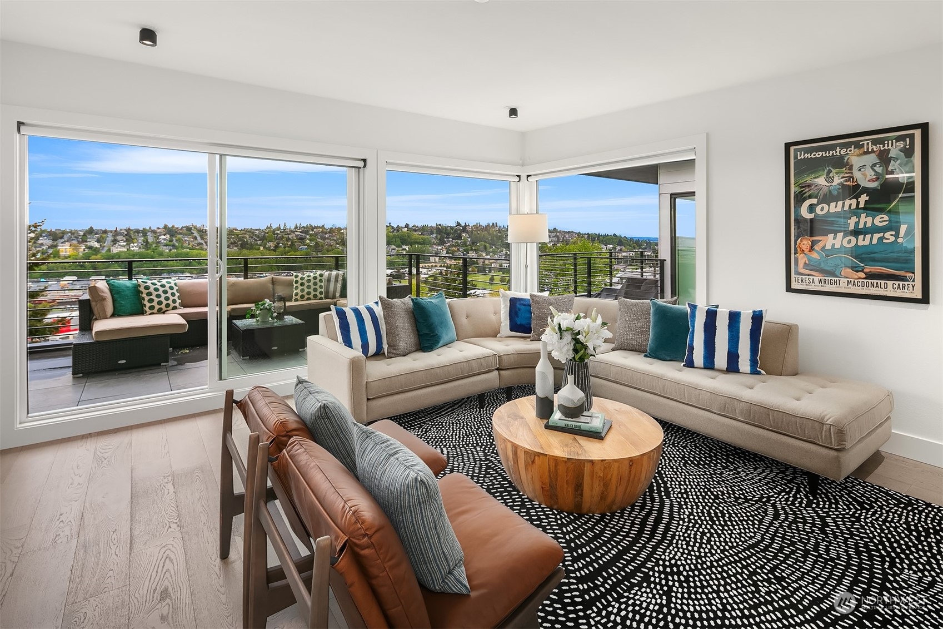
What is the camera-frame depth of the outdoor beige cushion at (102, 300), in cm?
514.8
